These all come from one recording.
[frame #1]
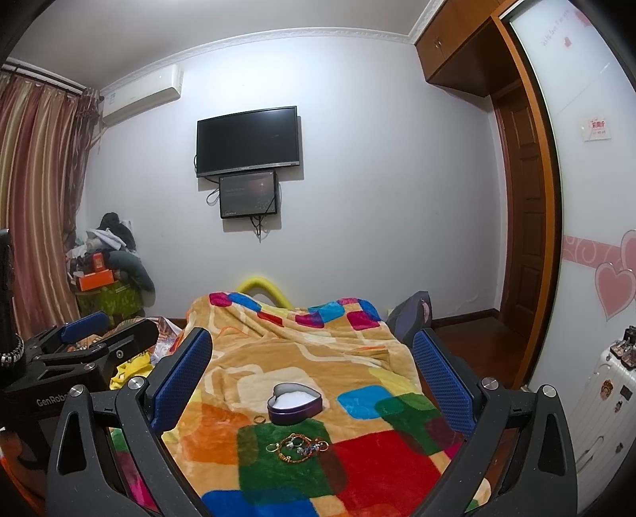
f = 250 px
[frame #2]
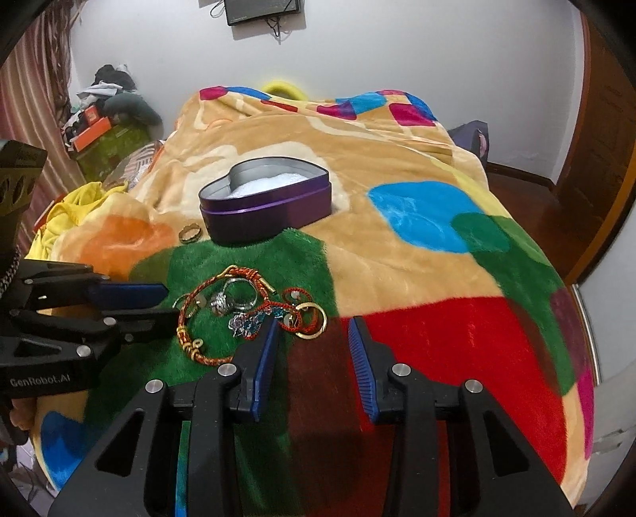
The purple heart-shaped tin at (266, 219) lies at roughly 0.16 m from the camera.
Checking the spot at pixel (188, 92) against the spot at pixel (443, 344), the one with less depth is the spot at pixel (443, 344).
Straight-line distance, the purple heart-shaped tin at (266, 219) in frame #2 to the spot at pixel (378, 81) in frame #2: 1.37 m.
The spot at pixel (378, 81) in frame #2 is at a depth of 1.04 m.
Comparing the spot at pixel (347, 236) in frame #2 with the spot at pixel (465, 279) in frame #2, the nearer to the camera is the spot at pixel (465, 279) in frame #2.
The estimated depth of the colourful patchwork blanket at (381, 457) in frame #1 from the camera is 0.26 m.
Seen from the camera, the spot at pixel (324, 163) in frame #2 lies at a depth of 0.26 m.
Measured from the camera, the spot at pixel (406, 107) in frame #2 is 0.53 m away.
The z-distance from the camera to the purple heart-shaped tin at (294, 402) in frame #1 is 0.41 m.
